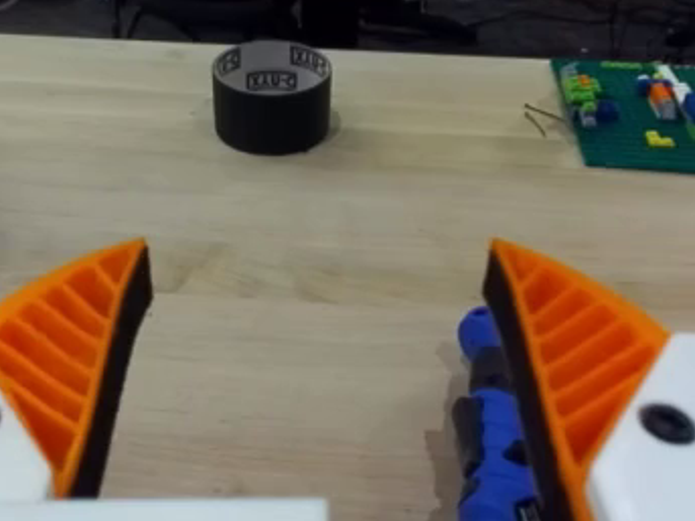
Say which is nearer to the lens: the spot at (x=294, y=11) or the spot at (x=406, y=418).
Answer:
Closer: the spot at (x=406, y=418)
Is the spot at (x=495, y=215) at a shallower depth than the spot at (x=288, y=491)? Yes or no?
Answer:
no
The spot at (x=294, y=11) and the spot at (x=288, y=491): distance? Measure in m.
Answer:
1.758 m or so.
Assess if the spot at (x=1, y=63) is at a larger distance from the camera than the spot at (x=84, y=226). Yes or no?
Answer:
yes
